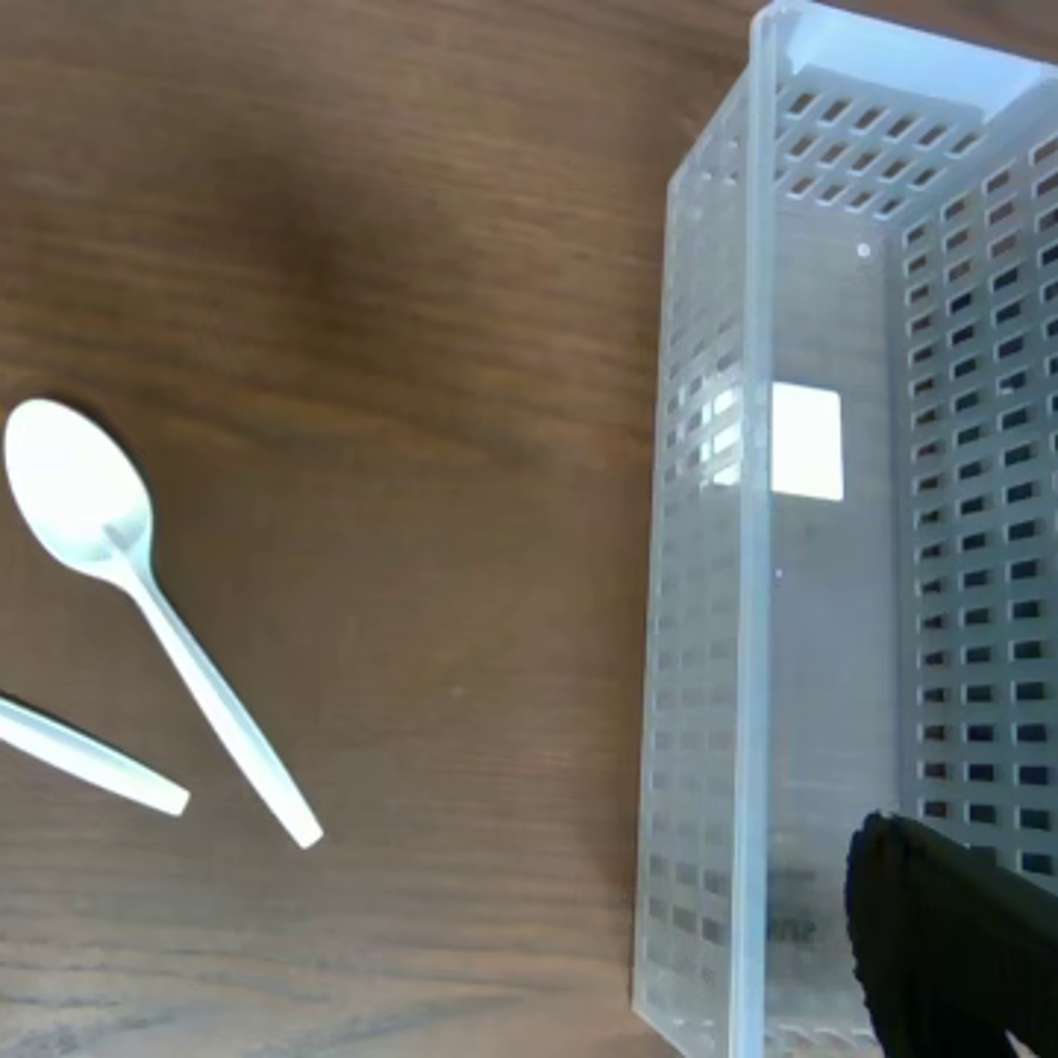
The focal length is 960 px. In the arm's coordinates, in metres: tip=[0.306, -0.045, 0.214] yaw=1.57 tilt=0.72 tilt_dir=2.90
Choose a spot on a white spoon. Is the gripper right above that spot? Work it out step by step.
White spoon: at (77, 486)
Spot straight below the gripper: (238, 794)
Offset right in the image ≈ -0.058 m
Offset up in the image ≈ 0.097 m
Image right, in the arm's axes = (cos(yaw), sin(yaw)) = (cos(1.57), sin(1.57)) = (0.001, 1.000)
Image up, in the arm's axes = (-sin(yaw), cos(yaw)) = (-1.000, 0.001)
Move = offset right × image right + offset up × image up = -0.058 × (0.001, 1.000) + 0.097 × (-1.000, 0.001) = (-0.097, -0.058) m
Target = tip + move = (0.306, -0.045) + (-0.097, -0.058) = (0.209, -0.103) m
Length of the move = √((-0.097)² + (-0.058)²) = 0.113 m
Lined up (within 0.02 m)? 0.113 ≥ 0.02, so no
